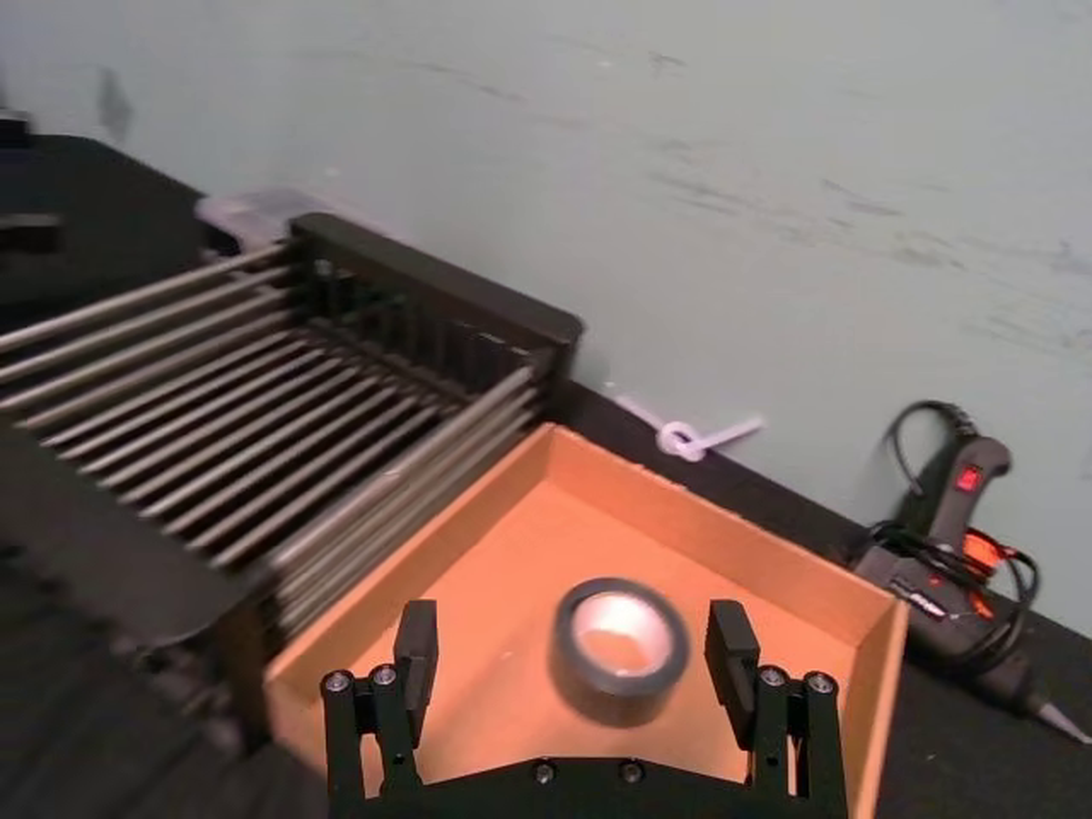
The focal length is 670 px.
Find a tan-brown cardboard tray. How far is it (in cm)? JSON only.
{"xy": [563, 516], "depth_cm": 37.9}
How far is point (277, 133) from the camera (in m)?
0.587
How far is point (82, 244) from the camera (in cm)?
55.2
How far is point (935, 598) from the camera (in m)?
0.320
